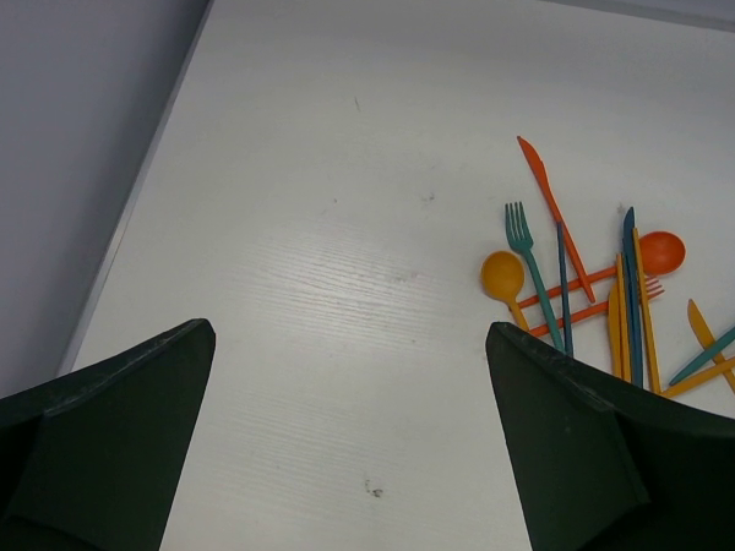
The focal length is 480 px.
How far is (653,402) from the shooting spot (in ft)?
0.27

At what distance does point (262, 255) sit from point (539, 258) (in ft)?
0.87

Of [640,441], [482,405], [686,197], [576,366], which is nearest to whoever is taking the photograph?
[640,441]

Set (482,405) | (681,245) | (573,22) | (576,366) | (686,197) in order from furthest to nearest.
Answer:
(573,22), (686,197), (681,245), (482,405), (576,366)

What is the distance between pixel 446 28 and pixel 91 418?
572 millimetres

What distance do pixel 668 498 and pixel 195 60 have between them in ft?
1.93

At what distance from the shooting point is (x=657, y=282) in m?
0.45

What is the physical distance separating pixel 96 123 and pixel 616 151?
524 millimetres

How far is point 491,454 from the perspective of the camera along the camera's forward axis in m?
0.40

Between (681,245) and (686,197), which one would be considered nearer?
(681,245)

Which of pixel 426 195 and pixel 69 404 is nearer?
pixel 69 404

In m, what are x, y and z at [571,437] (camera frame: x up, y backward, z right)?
(-0.030, -0.089, 0.038)

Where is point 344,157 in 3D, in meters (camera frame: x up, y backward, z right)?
(0.122, -0.493, -0.023)

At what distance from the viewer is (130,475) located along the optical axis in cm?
9.9

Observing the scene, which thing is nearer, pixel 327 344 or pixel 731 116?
pixel 327 344

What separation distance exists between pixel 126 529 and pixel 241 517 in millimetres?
329

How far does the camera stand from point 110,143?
0.48 meters

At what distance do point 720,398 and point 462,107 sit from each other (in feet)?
1.22

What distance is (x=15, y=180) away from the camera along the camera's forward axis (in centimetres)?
37.7

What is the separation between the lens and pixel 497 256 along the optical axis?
44.2cm

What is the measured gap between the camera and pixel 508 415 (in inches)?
5.06

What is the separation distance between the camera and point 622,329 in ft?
1.40

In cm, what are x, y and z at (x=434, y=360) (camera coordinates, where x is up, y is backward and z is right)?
(-7.6, -42.8, 6.0)
